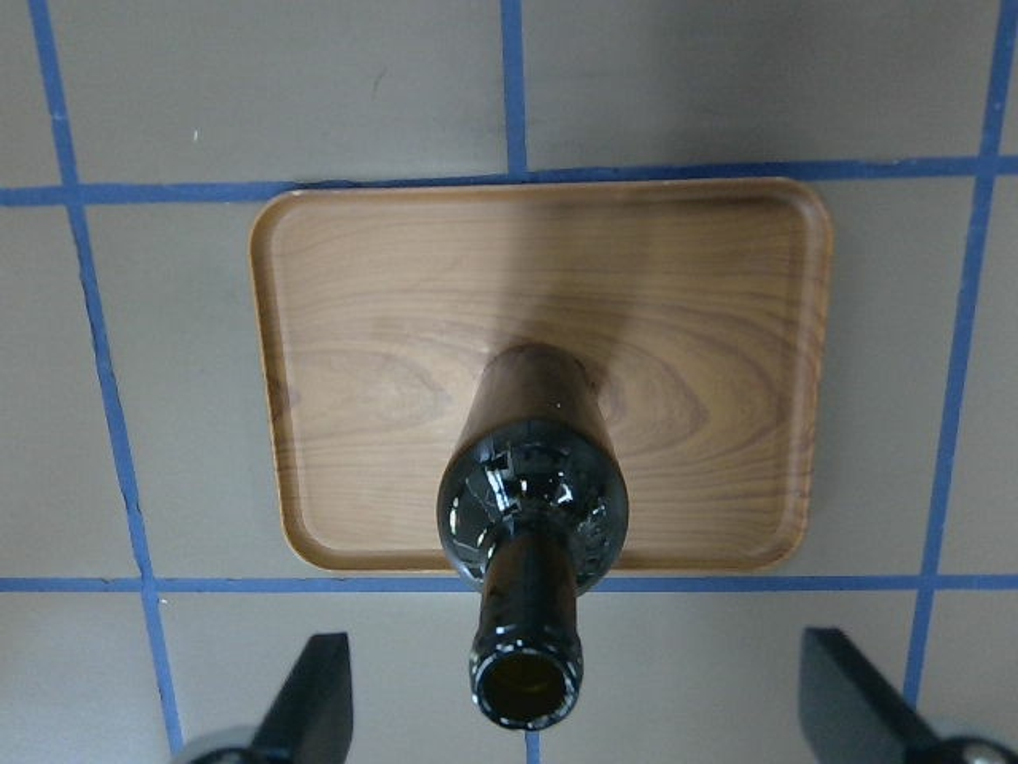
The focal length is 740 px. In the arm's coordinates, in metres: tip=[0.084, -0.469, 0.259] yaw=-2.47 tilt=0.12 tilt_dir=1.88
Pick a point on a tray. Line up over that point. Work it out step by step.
Tray: pixel (684, 287)
Spot straight below the gripper: (562, 490)
Gap right in the picture ≈ 0.071 m
Gap up in the picture ≈ 0.052 m
Picture right, in the arm's axes = (cos(yaw), sin(yaw)) = (cos(-2.47), sin(-2.47)) = (-0.783, -0.622)
Picture up, in the arm's axes = (-sin(yaw), cos(yaw)) = (0.622, -0.783)
Move = gap right × picture right + gap up × picture up = 0.071 × (-0.783, -0.622) + 0.052 × (0.622, -0.783) = (-0.023, -0.085) m
Target = tip + move = (0.084, -0.469) + (-0.023, -0.085) = (0.061, -0.554) m
Distance to move = √((-0.023)² + (-0.085)²) = 0.088 m
Lined up to begin with (within 0.02 m)? 0.088 ≥ 0.02, so no
